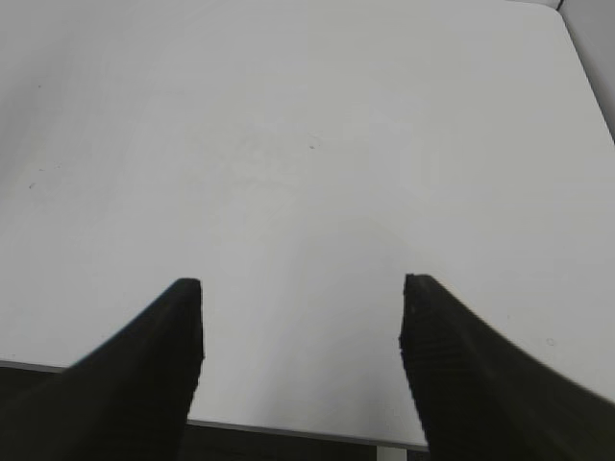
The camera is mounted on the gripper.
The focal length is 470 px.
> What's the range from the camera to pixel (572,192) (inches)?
18.0 in.
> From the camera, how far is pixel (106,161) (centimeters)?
The depth is 46.3 cm.
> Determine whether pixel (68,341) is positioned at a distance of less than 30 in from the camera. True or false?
True.
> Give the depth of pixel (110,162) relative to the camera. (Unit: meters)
It's about 0.462 m away.
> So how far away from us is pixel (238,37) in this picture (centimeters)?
59.9 cm from the camera.
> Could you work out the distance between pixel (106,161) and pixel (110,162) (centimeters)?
About 0.5 cm.
